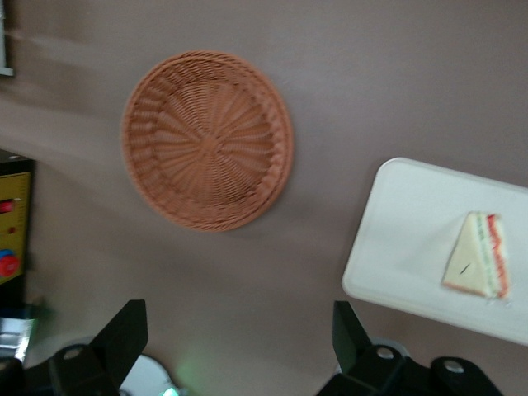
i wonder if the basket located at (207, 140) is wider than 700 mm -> no
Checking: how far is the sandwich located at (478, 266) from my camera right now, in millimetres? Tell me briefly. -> 561 mm, roughly.
